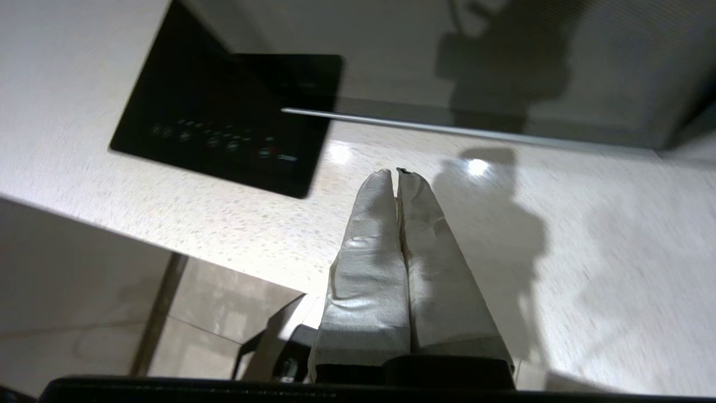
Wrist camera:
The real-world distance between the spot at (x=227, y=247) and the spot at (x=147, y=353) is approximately 114.4 cm.
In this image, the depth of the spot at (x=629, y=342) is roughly 30.5 cm.
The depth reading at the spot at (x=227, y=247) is 41.9 cm.
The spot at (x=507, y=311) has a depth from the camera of 33.3 cm.
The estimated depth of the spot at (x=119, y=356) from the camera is 116.3 cm.
